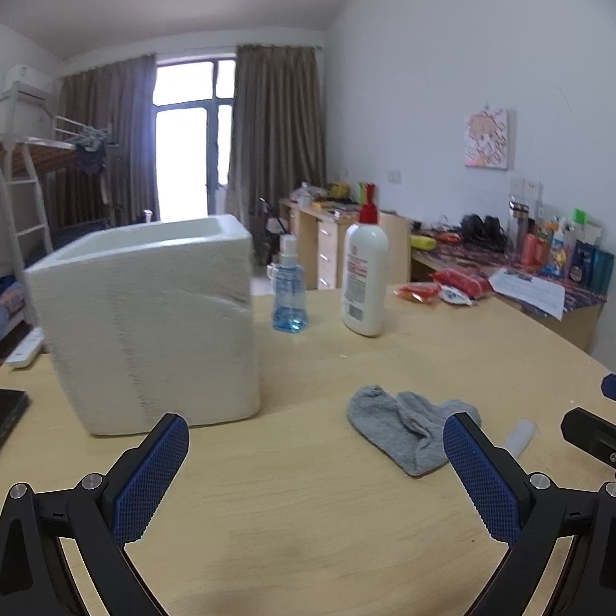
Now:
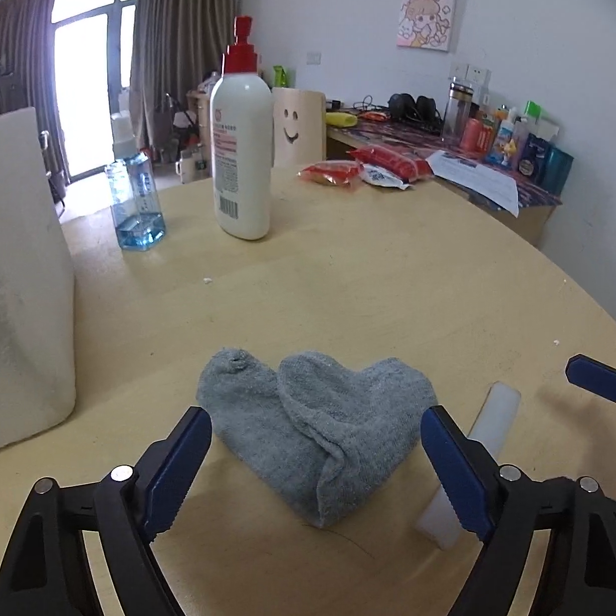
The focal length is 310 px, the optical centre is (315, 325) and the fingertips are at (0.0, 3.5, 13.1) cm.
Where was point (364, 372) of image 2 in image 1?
[441, 405]
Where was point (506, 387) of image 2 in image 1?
[528, 421]
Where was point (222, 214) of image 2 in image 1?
[349, 316]
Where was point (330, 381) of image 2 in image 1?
[424, 405]
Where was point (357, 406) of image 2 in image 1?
[437, 418]
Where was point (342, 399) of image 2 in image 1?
[430, 414]
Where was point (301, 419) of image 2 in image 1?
[410, 417]
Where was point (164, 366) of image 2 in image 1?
[320, 398]
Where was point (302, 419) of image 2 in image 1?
[410, 417]
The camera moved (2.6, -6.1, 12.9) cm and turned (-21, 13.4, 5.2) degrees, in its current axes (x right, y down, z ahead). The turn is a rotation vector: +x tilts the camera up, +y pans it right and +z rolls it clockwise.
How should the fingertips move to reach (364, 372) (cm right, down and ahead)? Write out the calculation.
In image 1: (441, 405)
Lens distortion: too large to triangulate
Depth ~ 15.9 cm
Right of the camera = (x - centre x) * depth / focal length = (364 - 315) * 15.9 / 310 = 2.5 cm
Down from the camera = (y - centre y) * depth / focal length = (372 - 325) * 15.9 / 310 = 2.4 cm
From the fingertips = (right, down, depth) - fingertips = (2.5, 2.4, 15.9) - (0.0, 3.5, 13.1) = (2.5, -1.1, 2.8) cm
Between the fingers? no
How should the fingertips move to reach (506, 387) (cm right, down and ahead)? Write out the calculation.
In image 1: (528, 421)
Lens distortion: too large to triangulate
Depth ~ 16.4 cm
Right of the camera ~ 12.0 cm
Down from the camera ~ 3.9 cm
From the fingertips = (right, down, depth) - fingertips = (12.0, 3.9, 16.4) - (0.0, 3.5, 13.1) = (12.0, 0.4, 3.3) cm
Between the fingers? no
